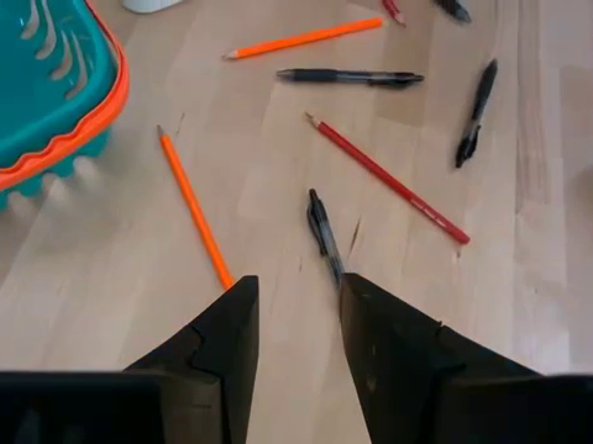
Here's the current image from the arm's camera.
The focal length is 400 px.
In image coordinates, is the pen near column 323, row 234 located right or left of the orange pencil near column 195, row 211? right
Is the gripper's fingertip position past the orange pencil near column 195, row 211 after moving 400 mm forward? Yes.
